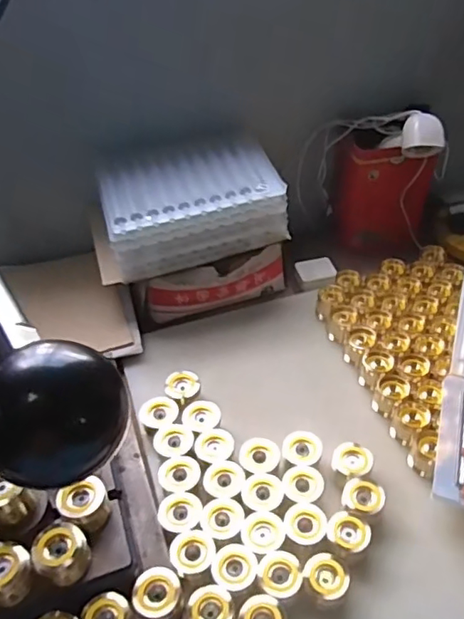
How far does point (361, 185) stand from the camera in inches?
32.98

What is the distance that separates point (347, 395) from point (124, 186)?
1.260 feet

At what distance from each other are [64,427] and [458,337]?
617 millimetres

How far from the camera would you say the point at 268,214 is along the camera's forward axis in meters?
0.711

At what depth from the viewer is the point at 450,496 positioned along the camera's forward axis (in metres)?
0.536

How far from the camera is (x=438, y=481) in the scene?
553mm

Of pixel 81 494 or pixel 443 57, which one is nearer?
pixel 81 494

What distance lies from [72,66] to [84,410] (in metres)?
0.665

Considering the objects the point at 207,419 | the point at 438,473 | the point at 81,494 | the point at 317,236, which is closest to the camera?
the point at 81,494

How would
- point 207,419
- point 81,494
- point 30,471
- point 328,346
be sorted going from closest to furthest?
point 30,471, point 81,494, point 207,419, point 328,346

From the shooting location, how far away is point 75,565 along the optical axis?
464 mm

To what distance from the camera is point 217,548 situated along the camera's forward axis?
0.519 m

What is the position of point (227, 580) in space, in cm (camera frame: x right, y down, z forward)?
(-0.4, 24.3, 49.8)

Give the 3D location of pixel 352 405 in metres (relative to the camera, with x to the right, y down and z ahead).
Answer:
(0.147, 0.117, 0.673)

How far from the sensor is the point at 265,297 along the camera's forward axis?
817 millimetres

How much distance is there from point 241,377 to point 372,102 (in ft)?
1.451

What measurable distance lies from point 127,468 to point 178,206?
31.2 cm

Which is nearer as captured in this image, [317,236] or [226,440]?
[226,440]

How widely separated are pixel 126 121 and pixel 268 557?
571 millimetres

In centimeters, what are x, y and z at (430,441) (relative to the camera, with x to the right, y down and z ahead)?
(21.6, 14.4, 59.6)

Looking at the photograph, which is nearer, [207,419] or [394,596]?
[394,596]

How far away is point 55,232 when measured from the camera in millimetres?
766

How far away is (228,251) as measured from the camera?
0.732 metres
